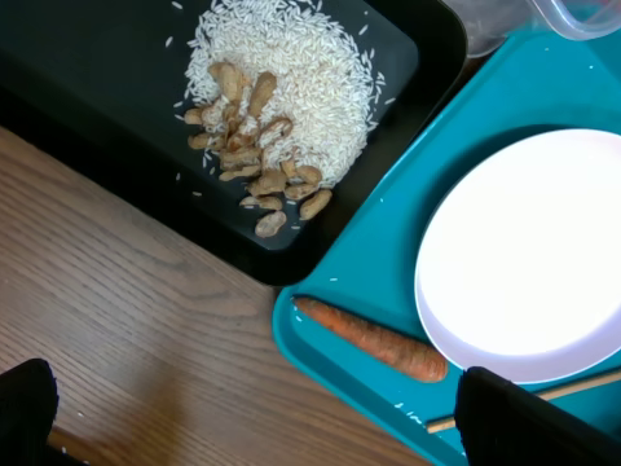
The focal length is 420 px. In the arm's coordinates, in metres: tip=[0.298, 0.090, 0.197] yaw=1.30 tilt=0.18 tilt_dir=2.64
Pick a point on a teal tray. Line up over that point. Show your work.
Teal tray: at (554, 83)
Spot straight below the gripper: (245, 203)
Offset right in the picture ≈ 0.202 m
Offset up in the picture ≈ 0.079 m
Picture right, in the arm's axes = (cos(yaw), sin(yaw)) = (cos(1.30), sin(1.30)) = (0.267, 0.964)
Picture up, in the arm's axes = (-sin(yaw), cos(yaw)) = (-0.964, 0.267)
Move = offset right * picture right + offset up * picture up = 0.202 * (0.267, 0.964) + 0.079 * (-0.964, 0.267) = (-0.022, 0.216) m
Target = tip + move = (0.298, 0.090) + (-0.022, 0.216) = (0.276, 0.306) m
Length of the move = sqrt((-0.022)^2 + 0.216^2) = 0.217 m
Lined up already (within 0.02 m)? 0.217 >= 0.02, so no
